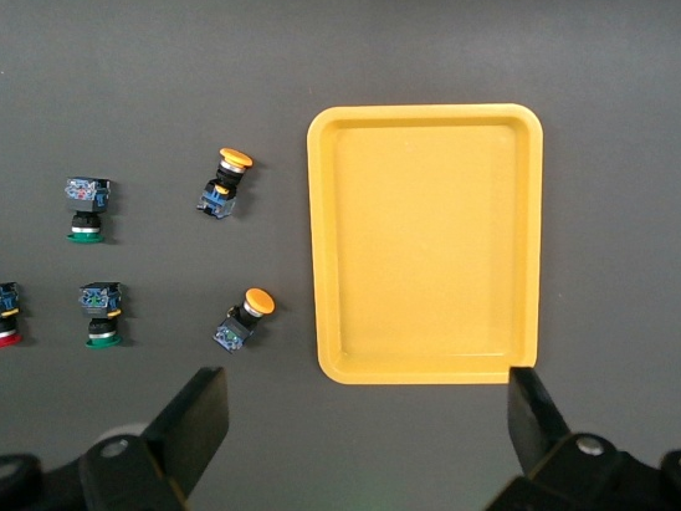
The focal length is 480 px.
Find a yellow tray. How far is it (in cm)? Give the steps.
Location: (426, 190)
Edges: (425, 106), (425, 382)
Apparent size = 382 − 106 = 276 px
Actual size ≈ 33.2 cm
Distance = focal length × actual size / apparent size = 480 × 33.2 / 276 = 57.7 cm
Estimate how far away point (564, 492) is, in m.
0.09
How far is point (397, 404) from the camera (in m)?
0.62
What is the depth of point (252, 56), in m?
0.56
